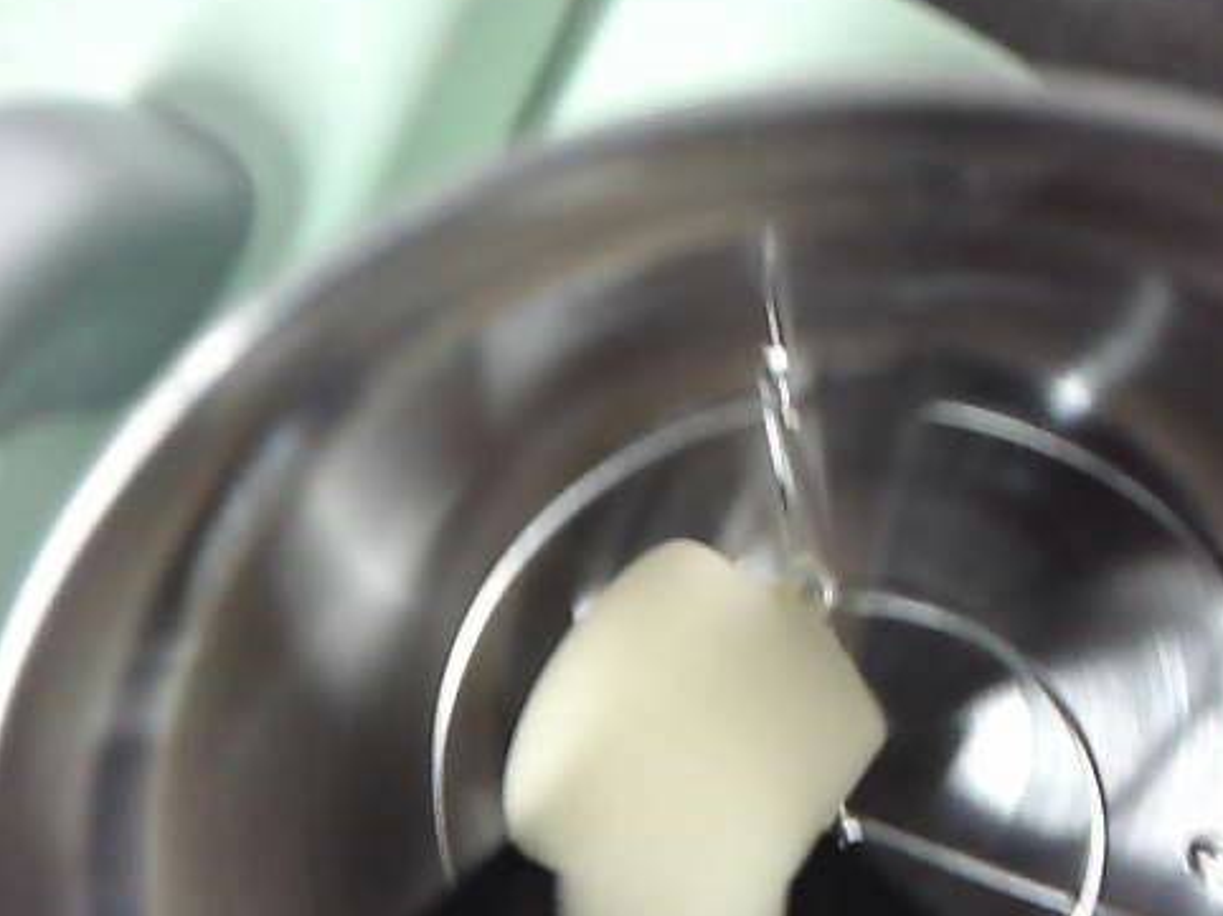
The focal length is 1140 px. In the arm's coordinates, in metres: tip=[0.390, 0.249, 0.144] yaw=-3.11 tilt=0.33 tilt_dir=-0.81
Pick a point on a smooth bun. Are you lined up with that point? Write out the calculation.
Smooth bun: at (683, 810)
Spot straight below the gripper: (673, 842)
Error right in the image ≈ 0.005 m
Error up in the image ≈ 0.011 m
Image right, in the arm's axes = (cos(yaw), sin(yaw)) = (cos(-3.11), sin(-3.11)) = (-1.000, -0.032)
Image up, in the arm's axes = (-sin(yaw), cos(yaw)) = (0.032, -1.000)
Move = error right × image right + error up × image up = 0.005 × (-1.000, -0.032) + 0.011 × (0.032, -1.000) = (-0.005, -0.011) m
New position = tip + move = (0.390, 0.249) + (-0.005, -0.011) = (0.385, 0.238) m
Distance to move = √((-0.005)² + (-0.011)²) = 0.012 m
Lined up (within 0.02 m)? 0.012 < 0.02, so yes
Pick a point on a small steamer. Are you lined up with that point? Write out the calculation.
Small steamer: at (166, 800)
Spot straight below the gripper: (673, 842)
Error right in the image ≈ -0.052 m
Error up in the image ≈ 0.005 m
Image right, in the arm's axes = (cos(yaw), sin(yaw)) = (cos(-3.11), sin(-3.11)) = (-1.000, -0.032)
Image up, in the arm's axes = (-sin(yaw), cos(yaw)) = (0.032, -1.000)
Move = error right × image right + error up × image up = -0.052 × (-1.000, -0.032) + 0.005 × (0.032, -1.000) = (0.052, -0.003) m
New position = tip + move = (0.390, 0.249) + (0.052, -0.003) = (0.442, 0.246) m
Distance to move = √(0.052² + (-0.003)²) = 0.052 m
Lined up (within 0.02 m)? 0.052 ≥ 0.02, so no
